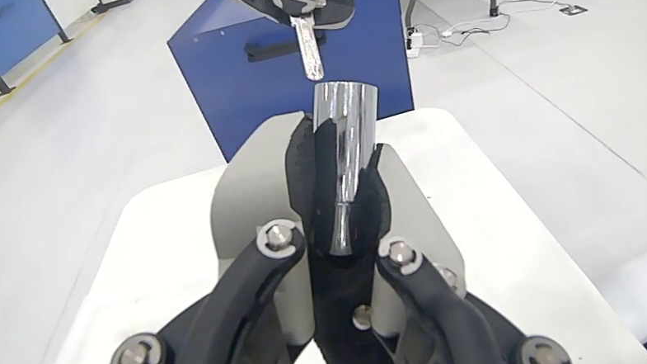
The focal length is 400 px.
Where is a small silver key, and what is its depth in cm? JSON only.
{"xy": [307, 26], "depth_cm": 17.4}
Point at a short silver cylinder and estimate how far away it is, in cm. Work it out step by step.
Location: (344, 107)
Edges: (345, 82), (345, 255)
Size in the image = 255 - 82 = 173 px
Actual size ≈ 5.2 cm
Distance from the camera = focal length × actual size / size in the image = 400 × 5.2 / 173 = 12.0 cm
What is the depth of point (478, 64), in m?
2.117
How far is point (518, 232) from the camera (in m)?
0.465
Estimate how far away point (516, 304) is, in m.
0.393
